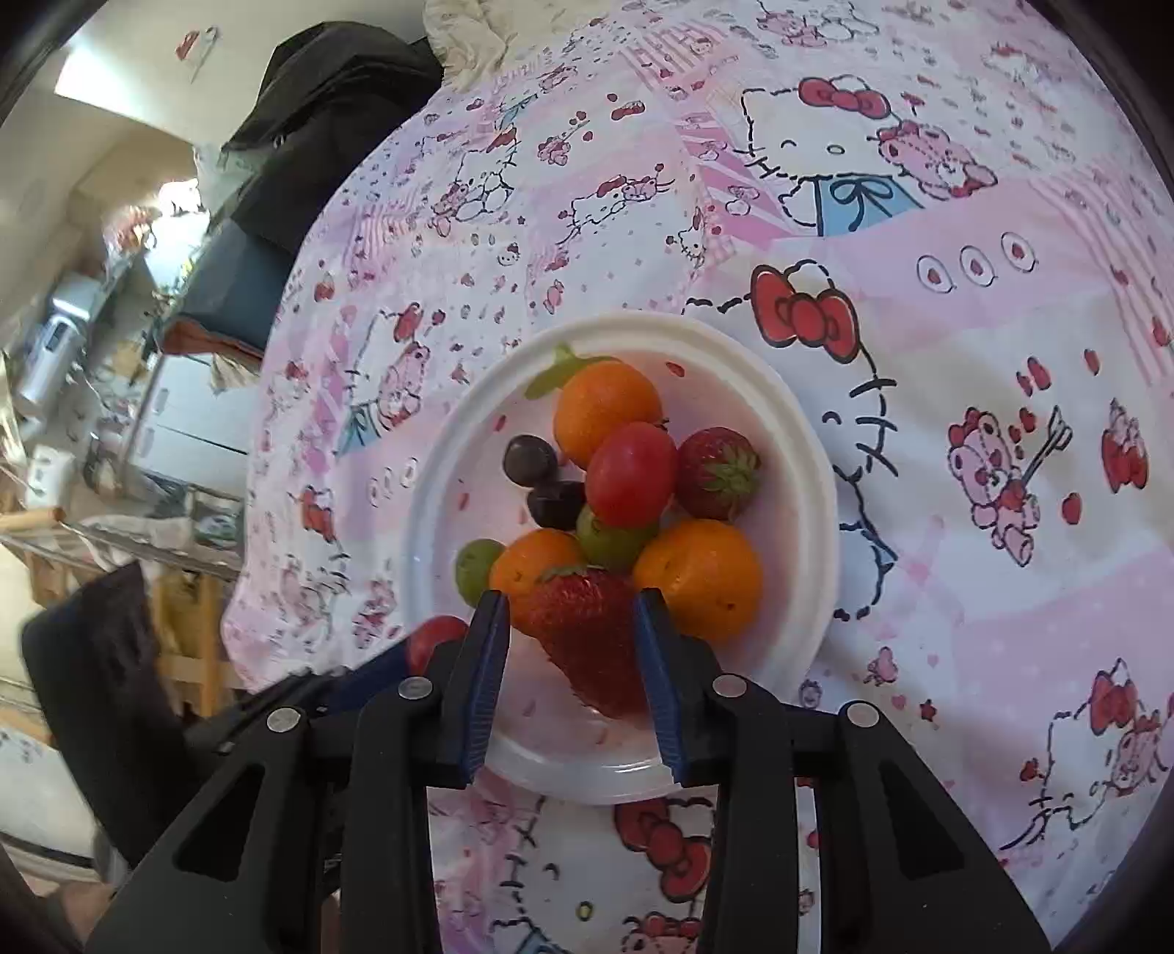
How far is it from the dark berry seen at (x=532, y=461) over to the plate seen at (x=556, y=746)?
Looks like 12cm.
Does the tomato seen at (x=633, y=465) stretch wider than 1cm? (Y/N)
Y
How far back from the lens is the dark berry seen at (x=532, y=461)?
The dark berry seen at (x=532, y=461) sits about 20cm away.
Give me the range from the camera to the plate seen at (x=556, y=746).
Depth: 16cm.
Range to the red tomato-like fruit seen at (x=434, y=630)?
It's roughly 17cm from the lens.
